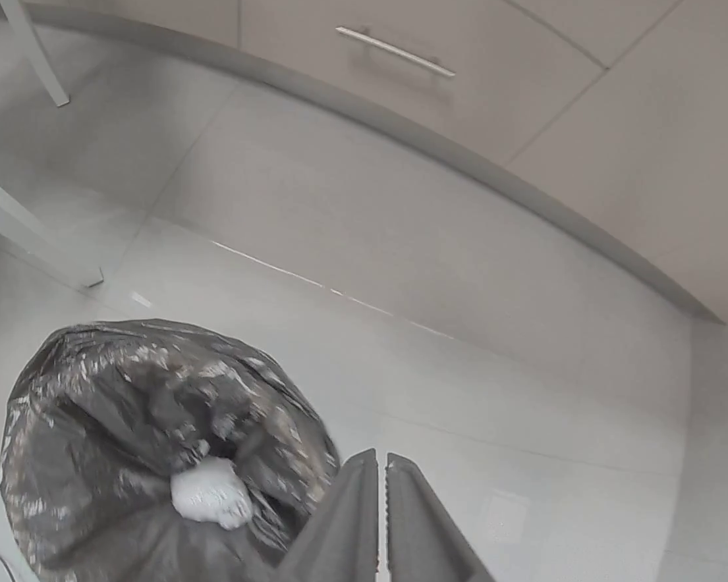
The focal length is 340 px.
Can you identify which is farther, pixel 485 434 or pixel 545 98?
pixel 485 434

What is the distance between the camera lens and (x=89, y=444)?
19.0cm

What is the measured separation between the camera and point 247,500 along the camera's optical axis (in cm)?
23.0

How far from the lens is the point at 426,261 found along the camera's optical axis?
0.553 metres

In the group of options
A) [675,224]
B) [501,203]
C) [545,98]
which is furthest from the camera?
[501,203]

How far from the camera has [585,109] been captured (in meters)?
0.352

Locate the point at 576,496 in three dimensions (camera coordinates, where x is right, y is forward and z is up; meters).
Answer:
(0.397, 0.521, -0.391)

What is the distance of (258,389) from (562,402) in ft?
1.881

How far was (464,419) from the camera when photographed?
1.648 ft

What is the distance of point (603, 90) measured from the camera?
0.318 m

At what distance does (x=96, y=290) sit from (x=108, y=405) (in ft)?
0.989

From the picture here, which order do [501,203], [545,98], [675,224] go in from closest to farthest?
1. [545,98]
2. [675,224]
3. [501,203]

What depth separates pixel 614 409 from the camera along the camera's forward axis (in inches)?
23.27

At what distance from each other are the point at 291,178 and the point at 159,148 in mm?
229

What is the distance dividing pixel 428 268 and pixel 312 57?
0.369 m

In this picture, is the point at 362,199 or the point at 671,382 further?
the point at 671,382

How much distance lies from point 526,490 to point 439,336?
31.2 centimetres

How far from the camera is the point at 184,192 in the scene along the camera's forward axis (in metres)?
0.476

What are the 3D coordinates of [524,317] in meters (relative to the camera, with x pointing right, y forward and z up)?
(0.289, 0.579, -0.048)

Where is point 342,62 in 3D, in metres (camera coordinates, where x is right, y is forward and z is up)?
(-0.032, 0.420, 0.318)

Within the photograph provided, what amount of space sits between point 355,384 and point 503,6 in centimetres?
50.3

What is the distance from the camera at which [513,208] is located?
0.639 metres

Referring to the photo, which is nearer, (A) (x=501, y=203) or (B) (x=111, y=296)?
(B) (x=111, y=296)
